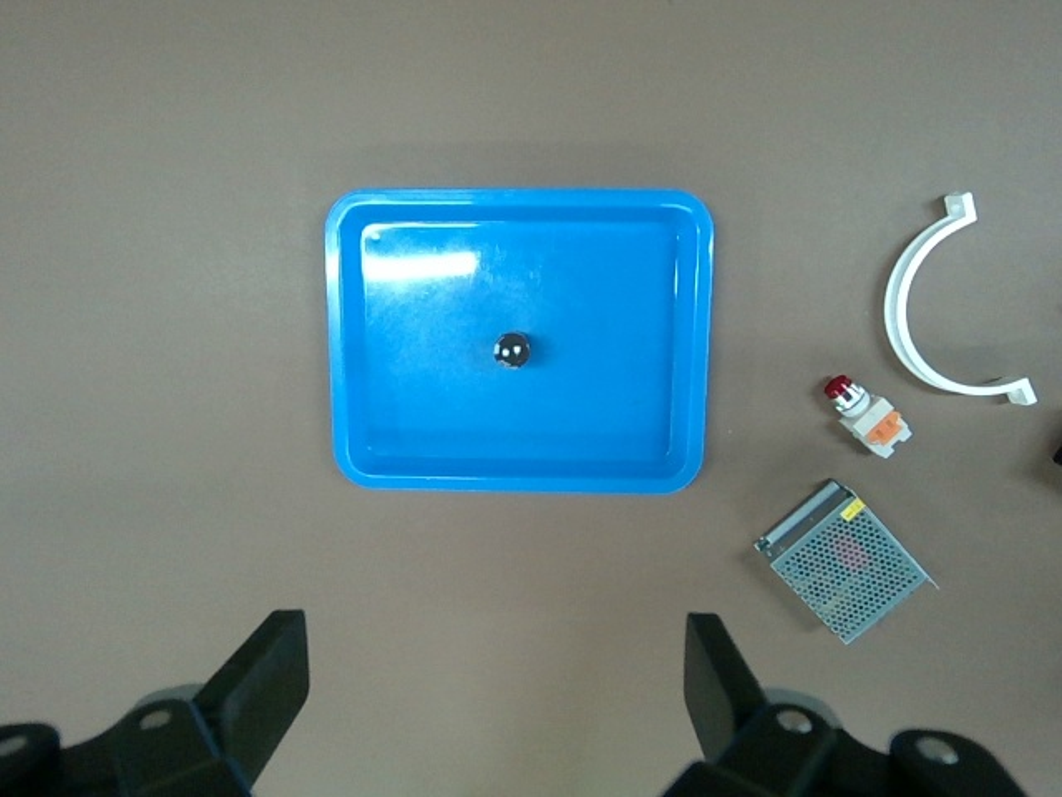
**Question:** Could you tell me whether the blue tray @ (397, 465) would fit into a gap 14 centimeters wide?
[A] Yes
[B] No
**Answer:** [B]

